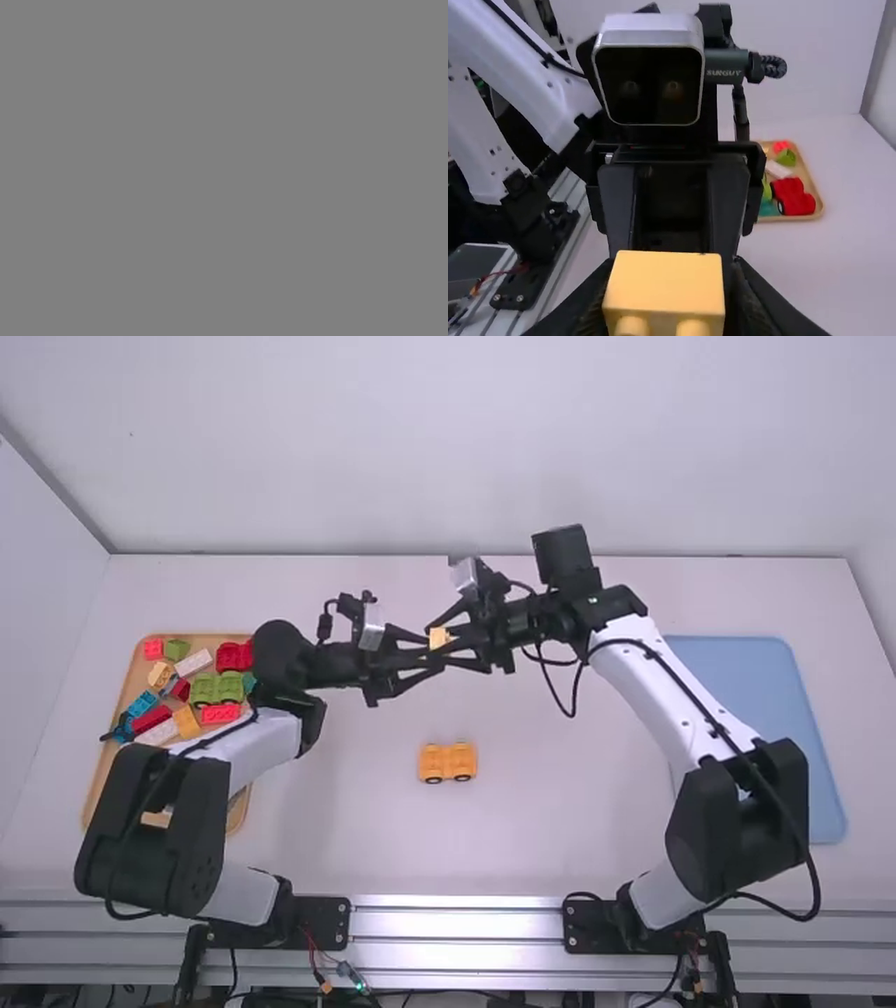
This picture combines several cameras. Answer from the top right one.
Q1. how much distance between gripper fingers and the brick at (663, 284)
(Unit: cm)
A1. 2.1 cm.

